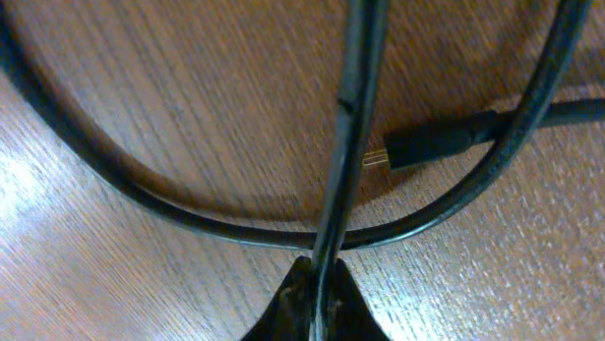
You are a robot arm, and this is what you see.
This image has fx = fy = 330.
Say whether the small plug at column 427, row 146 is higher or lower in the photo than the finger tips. higher
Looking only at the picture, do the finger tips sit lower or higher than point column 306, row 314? higher
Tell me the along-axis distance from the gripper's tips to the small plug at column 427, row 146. 0.4 in
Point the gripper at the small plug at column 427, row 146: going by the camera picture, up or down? up
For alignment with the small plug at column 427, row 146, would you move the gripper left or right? right
